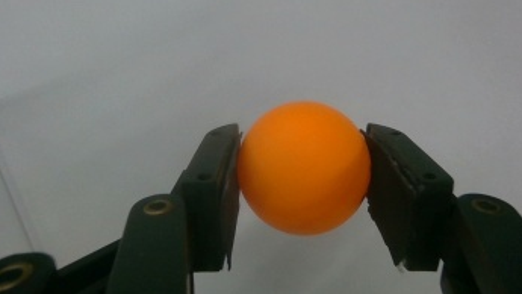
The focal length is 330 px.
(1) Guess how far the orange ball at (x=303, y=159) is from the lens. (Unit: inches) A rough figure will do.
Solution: 3 in.
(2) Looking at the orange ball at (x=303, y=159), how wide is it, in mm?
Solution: 35 mm.
